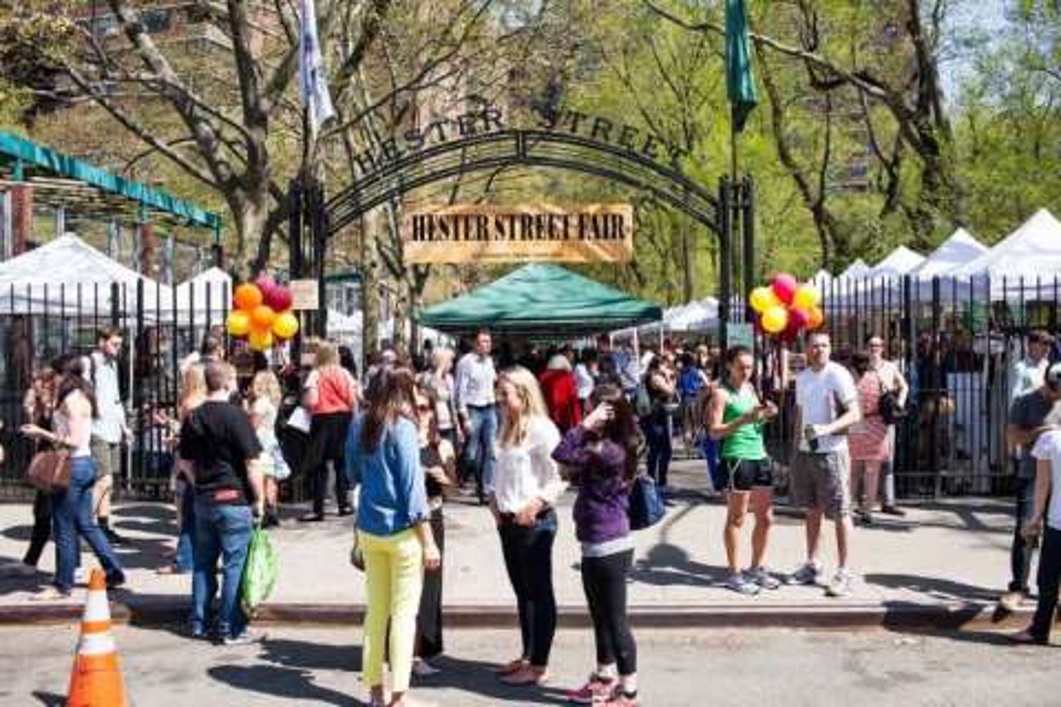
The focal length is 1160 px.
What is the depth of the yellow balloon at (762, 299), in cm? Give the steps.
Opposite edges: (749, 305), (774, 292)
Real span: about 26.6 cm
Apparent span = sqrt((774 - 749)^2 + (305 - 292)^2) = 28 px
Distance = focal length * real span / apparent span = 1160 * 26.6 / 28 = 1102.0 cm
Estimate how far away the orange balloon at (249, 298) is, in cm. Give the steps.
Opposite edges: (232, 296), (263, 296)
Real span: about 30.3 cm
Apparent span = 263 - 232 = 31 px
Distance = focal length * real span / apparent span = 1160 * 30.3 / 31 = 1133.8 cm
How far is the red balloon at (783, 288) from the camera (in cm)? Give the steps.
Opposite edges: (785, 272), (785, 304)
Real span: about 29.4 cm
Apparent span = 304 - 272 = 32 px
Distance = focal length * real span / apparent span = 1160 * 29.4 / 32 = 1065.8 cm
